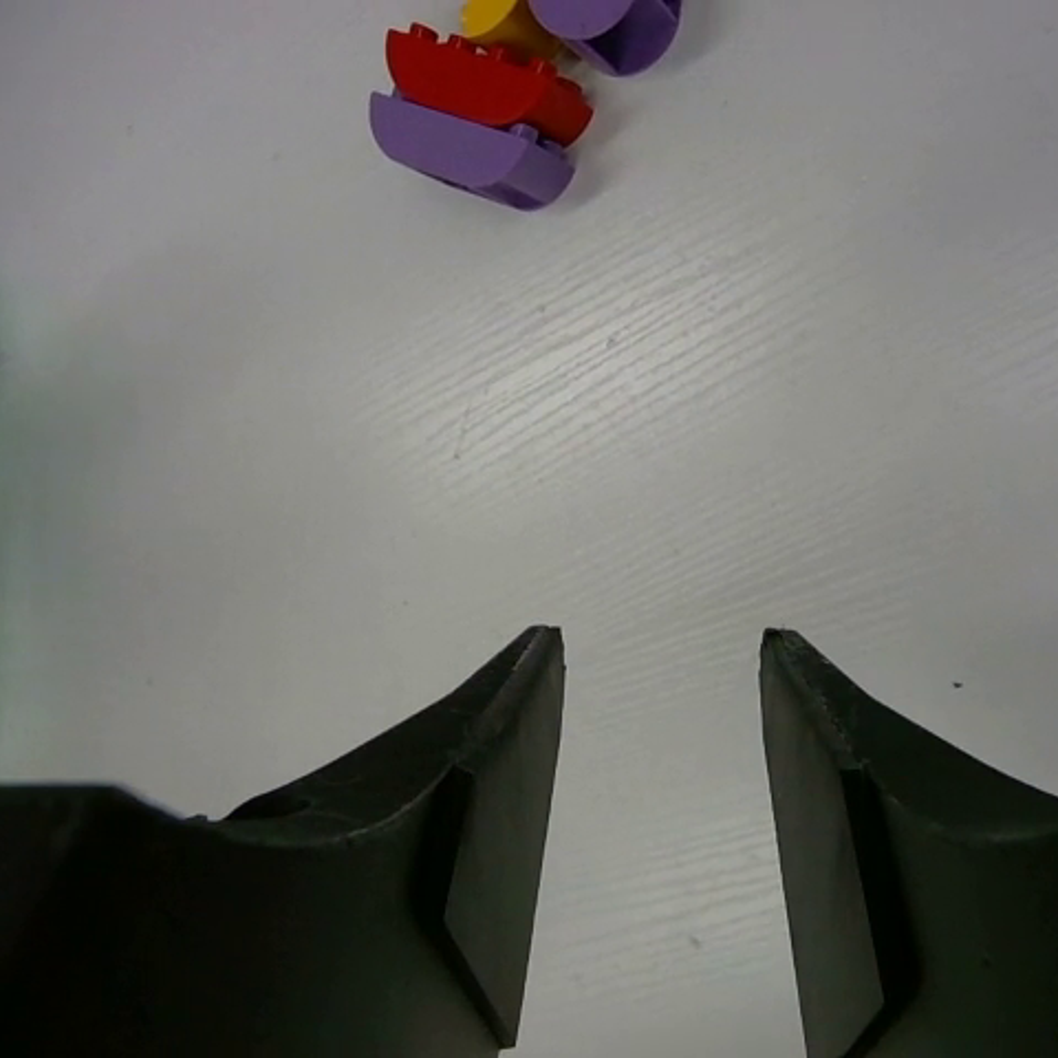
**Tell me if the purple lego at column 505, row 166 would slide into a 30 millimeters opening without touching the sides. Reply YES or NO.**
YES.

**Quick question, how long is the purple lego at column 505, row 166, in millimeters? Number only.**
67

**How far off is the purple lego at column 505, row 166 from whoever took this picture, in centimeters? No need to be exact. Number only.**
27

